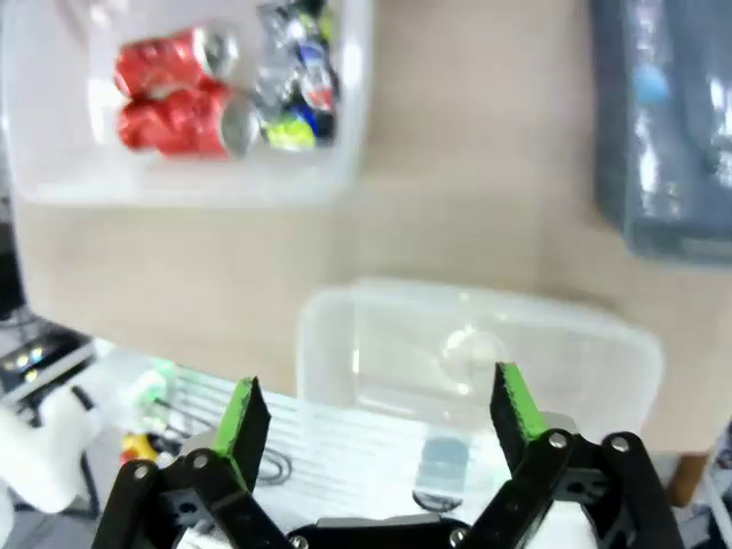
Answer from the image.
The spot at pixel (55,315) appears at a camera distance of 61 cm.
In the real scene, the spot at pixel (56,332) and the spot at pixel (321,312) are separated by 243 cm, point to point.
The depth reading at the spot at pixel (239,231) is 46 cm.
